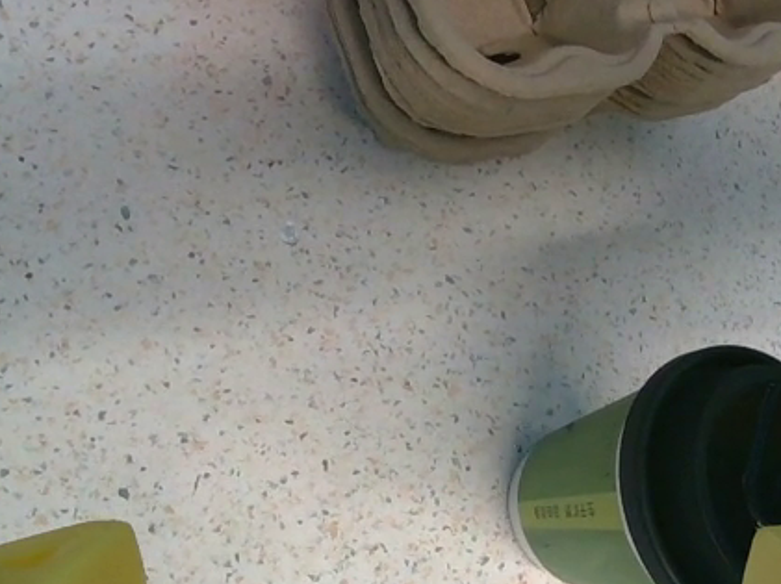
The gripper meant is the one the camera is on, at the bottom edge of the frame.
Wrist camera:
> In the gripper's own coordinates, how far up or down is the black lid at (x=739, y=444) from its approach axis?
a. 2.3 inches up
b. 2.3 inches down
b. 2.3 inches down
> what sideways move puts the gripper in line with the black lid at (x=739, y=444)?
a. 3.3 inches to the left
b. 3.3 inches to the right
b. 3.3 inches to the right
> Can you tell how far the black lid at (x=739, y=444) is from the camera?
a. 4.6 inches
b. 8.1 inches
b. 8.1 inches
